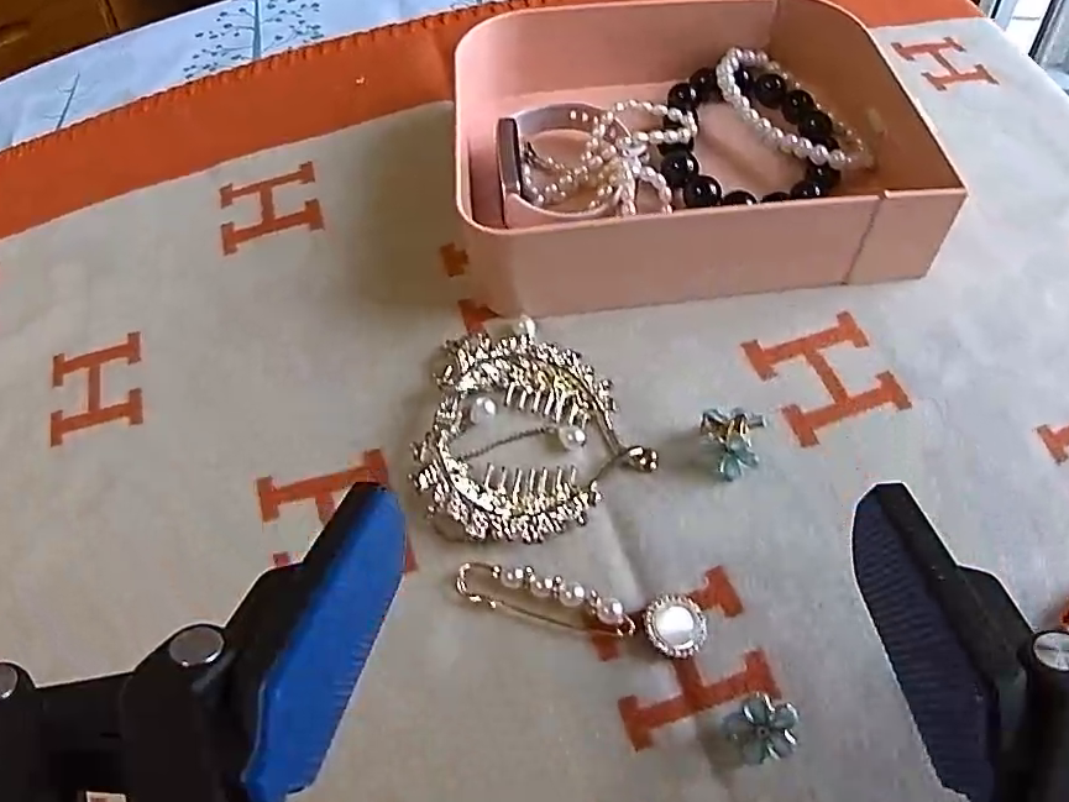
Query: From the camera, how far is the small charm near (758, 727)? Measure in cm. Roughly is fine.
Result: 18 cm
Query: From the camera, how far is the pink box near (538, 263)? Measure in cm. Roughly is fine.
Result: 24 cm
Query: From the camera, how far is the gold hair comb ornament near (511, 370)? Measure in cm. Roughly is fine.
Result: 25 cm
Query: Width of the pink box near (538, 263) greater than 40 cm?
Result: no
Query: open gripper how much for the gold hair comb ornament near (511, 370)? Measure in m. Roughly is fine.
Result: 0.07 m
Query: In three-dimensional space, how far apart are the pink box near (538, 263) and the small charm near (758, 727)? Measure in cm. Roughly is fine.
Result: 16 cm
